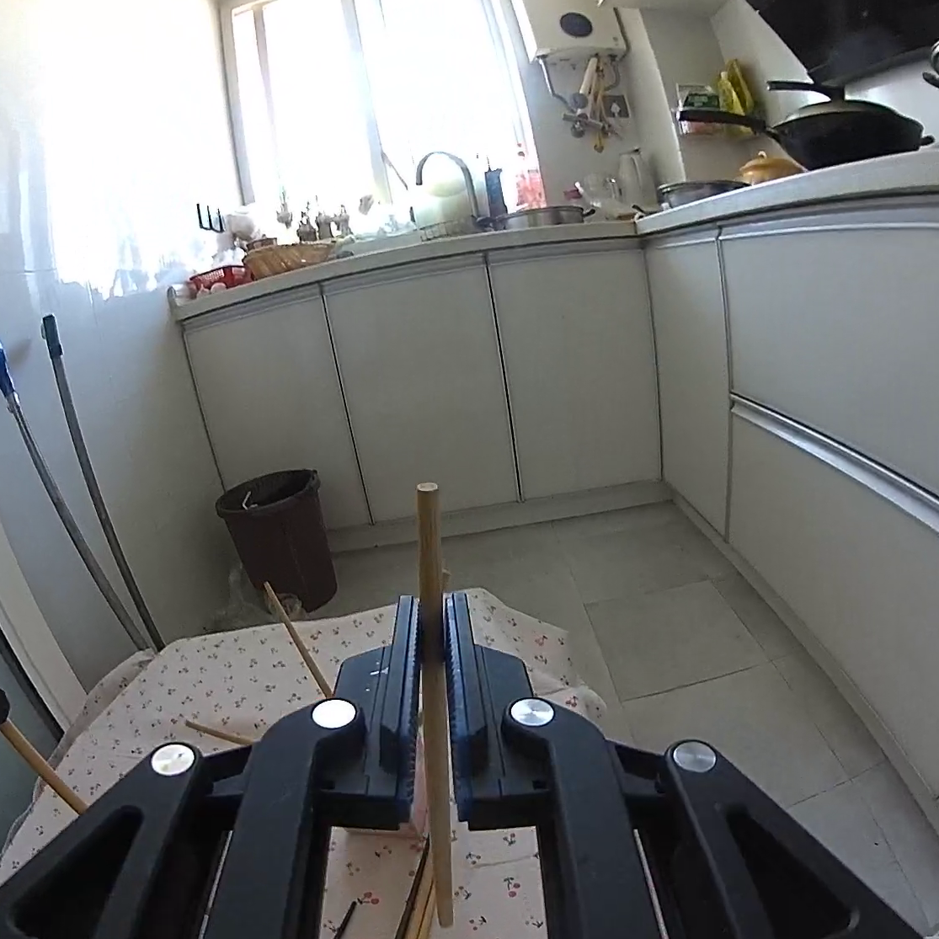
Could a parallel gripper set to 10 centimetres close around the brown bin at (275,524)? True or false?
Answer: false
